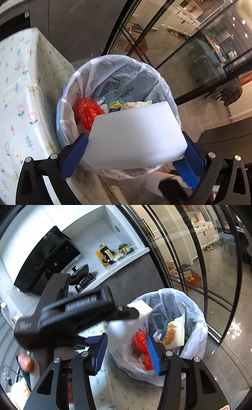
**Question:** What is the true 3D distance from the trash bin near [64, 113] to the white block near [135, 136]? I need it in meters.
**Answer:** 0.111 metres

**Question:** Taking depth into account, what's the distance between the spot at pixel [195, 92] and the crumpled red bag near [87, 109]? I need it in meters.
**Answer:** 0.526 metres

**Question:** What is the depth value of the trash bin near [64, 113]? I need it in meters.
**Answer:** 0.145 metres

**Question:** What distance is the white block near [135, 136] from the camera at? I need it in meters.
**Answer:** 0.102 metres

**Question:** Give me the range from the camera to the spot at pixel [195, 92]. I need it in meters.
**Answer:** 0.490 metres

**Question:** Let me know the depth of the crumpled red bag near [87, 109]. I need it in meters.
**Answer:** 0.236 metres

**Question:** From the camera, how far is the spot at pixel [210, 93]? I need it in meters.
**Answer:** 1.707 metres

